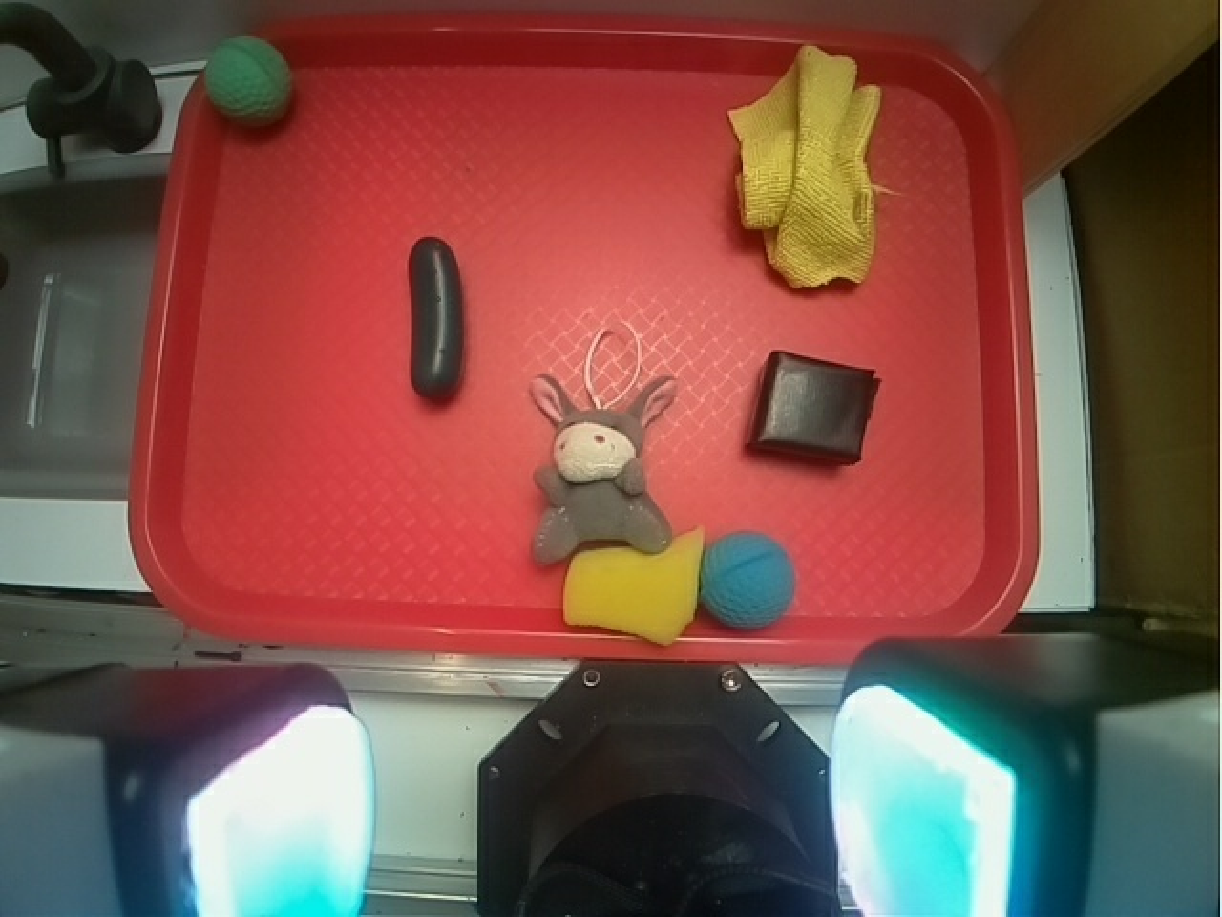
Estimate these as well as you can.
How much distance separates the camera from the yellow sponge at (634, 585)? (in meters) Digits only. 0.269
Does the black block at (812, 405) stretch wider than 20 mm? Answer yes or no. yes
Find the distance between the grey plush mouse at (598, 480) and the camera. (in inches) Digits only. 10.4
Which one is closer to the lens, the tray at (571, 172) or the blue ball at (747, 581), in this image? blue ball
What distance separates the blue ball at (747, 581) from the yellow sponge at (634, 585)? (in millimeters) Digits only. 47
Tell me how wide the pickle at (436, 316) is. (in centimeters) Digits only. 2.3
